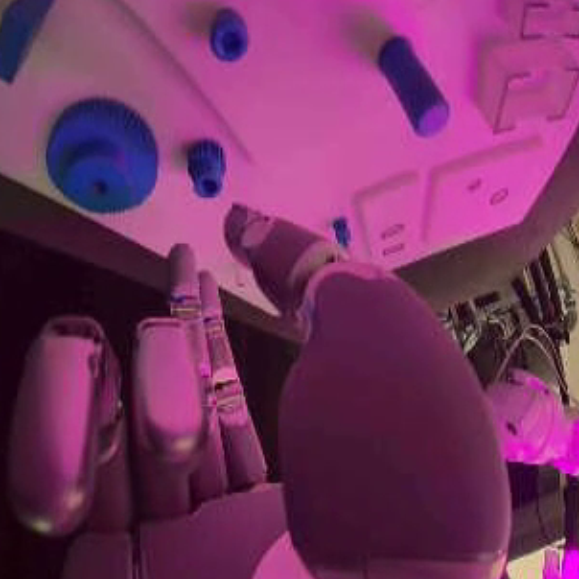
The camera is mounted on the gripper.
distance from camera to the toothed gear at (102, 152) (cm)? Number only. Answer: 10
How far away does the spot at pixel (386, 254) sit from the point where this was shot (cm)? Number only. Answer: 28
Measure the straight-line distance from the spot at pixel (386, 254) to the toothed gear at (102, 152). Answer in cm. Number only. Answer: 27
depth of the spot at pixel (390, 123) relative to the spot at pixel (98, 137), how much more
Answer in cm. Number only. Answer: 4
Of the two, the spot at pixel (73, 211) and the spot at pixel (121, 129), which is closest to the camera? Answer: spot at pixel (121, 129)
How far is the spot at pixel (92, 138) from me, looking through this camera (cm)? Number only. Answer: 9
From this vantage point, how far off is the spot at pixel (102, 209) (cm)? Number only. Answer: 12
